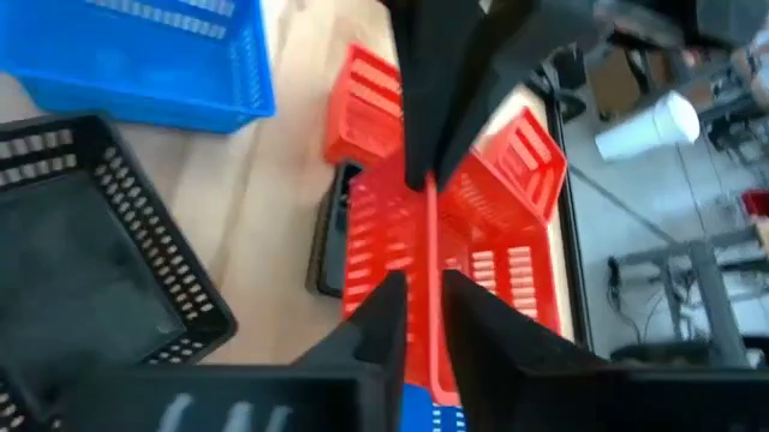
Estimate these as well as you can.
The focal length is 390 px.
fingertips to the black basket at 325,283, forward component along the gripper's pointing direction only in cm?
Around 14.5 cm.
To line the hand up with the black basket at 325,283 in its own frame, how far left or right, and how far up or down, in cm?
Left: 5.6 cm; down: 8.3 cm.
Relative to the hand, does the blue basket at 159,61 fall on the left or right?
Left.
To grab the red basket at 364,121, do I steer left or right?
Left.
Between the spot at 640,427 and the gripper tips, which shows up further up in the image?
The gripper tips.
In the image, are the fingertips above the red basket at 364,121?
No.
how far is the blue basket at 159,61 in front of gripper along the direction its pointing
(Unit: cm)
Around 23.1 cm.
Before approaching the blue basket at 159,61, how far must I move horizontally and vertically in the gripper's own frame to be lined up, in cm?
Left: 19.1 cm; up: 6.4 cm.
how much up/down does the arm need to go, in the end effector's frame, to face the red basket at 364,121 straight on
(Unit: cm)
Up: 0.6 cm.
